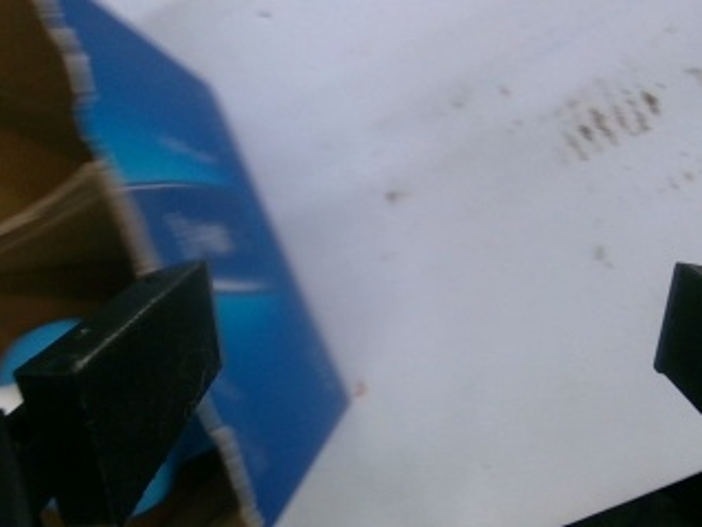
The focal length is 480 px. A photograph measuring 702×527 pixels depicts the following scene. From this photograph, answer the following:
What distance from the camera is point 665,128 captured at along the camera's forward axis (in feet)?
0.962

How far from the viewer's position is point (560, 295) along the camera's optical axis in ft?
1.018

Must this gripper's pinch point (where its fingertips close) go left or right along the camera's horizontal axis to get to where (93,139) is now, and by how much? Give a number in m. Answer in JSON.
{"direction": "left", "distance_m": 0.111}

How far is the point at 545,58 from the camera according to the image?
0.305m

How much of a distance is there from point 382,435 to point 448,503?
0.067 metres

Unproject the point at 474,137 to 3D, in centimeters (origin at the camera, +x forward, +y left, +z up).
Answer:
(31.6, -8.4, 8.5)

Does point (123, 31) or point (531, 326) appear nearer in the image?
point (123, 31)

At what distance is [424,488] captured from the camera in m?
0.332

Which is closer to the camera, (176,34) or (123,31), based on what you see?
(123,31)

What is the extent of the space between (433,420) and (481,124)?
207 millimetres

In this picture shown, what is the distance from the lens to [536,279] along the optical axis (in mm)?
313

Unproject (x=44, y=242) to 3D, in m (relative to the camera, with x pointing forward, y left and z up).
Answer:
(0.220, 0.134, 0.009)

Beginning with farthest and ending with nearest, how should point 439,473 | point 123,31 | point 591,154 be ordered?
point 439,473 > point 591,154 > point 123,31

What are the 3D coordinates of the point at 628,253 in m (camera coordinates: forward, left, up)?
(0.301, -0.184, 0.007)

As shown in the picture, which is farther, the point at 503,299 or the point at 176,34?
the point at 176,34

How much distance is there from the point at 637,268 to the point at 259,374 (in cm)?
24.8

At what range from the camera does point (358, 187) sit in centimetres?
33.1

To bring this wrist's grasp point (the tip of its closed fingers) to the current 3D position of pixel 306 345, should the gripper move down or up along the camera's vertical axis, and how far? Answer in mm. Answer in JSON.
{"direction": "down", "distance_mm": 44}

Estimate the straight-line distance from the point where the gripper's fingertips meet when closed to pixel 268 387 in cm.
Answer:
14.0

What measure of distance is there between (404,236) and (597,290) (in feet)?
0.443

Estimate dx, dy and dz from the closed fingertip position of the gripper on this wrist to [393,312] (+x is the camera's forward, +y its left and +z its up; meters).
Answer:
(0.219, -0.011, -0.027)

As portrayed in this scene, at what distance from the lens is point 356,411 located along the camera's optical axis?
33.9 cm

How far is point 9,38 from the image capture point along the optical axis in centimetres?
24.3

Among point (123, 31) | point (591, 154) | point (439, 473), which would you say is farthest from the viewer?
point (439, 473)

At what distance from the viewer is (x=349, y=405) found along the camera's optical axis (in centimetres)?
33.8

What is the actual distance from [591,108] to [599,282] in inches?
4.53

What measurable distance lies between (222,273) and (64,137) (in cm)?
18.4
